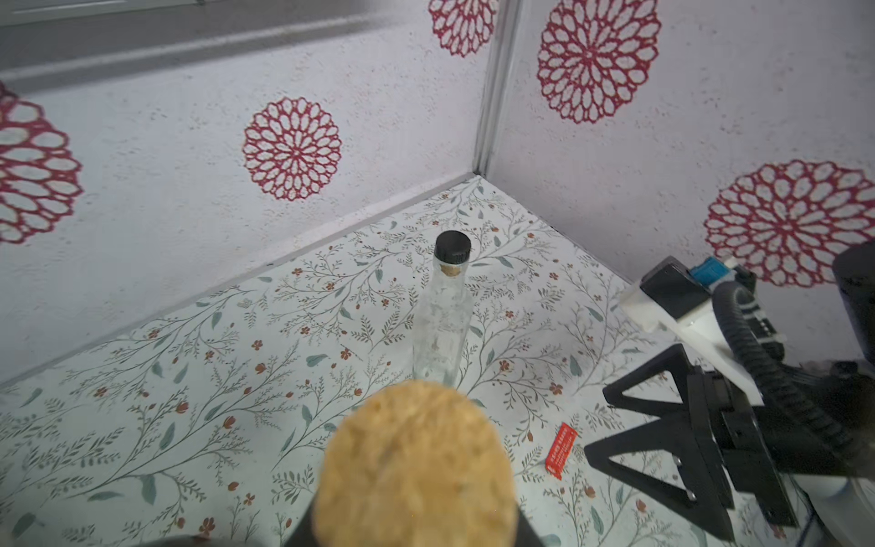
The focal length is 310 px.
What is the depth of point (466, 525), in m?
0.059
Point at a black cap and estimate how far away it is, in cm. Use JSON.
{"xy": [454, 244], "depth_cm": 24.3}
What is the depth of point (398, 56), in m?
0.533
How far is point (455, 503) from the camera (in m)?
0.063
